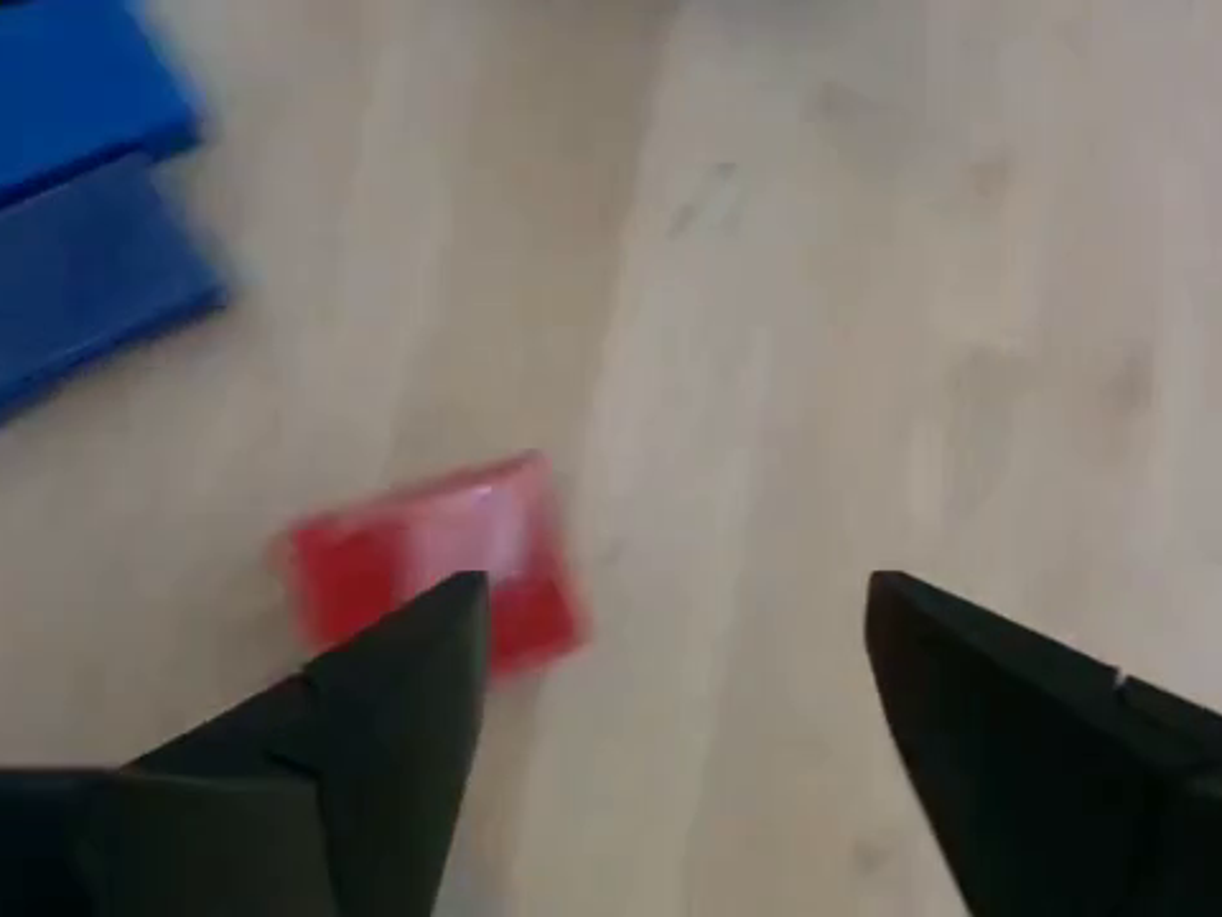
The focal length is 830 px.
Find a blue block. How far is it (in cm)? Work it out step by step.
Location: (70, 276)
Endpoints: (1, 213), (82, 366)
Size in the image = √((82 − 1)² + (366 − 213)²) = 173 px
Actual size ≈ 3.2 cm
Distance = focal length × actual size ÷ size in the image = 830 × 3.2 ÷ 173 = 15.4 cm
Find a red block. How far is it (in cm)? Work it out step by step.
Location: (472, 520)
Endpoints: (301, 617), (562, 552)
Size in the image = √((562 − 301)² + (617 − 552)²) = 269 px
Actual size ≈ 5.3 cm
Distance = focal length × actual size ÷ size in the image = 830 × 5.3 ÷ 269 = 16.4 cm
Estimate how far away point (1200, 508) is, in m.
0.268
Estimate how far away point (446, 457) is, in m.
0.195
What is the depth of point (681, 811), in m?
0.205
